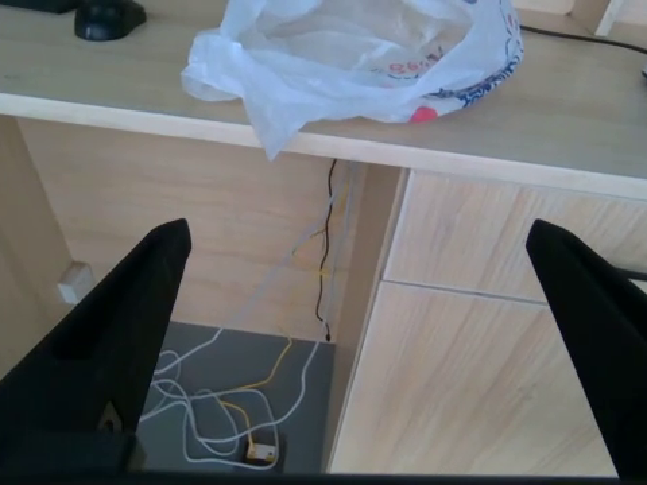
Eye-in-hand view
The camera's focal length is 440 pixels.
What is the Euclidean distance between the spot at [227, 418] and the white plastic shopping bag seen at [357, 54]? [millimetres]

993

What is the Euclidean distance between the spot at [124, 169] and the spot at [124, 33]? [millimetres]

560

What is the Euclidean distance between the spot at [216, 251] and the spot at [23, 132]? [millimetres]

483

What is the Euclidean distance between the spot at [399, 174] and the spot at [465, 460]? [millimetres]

531

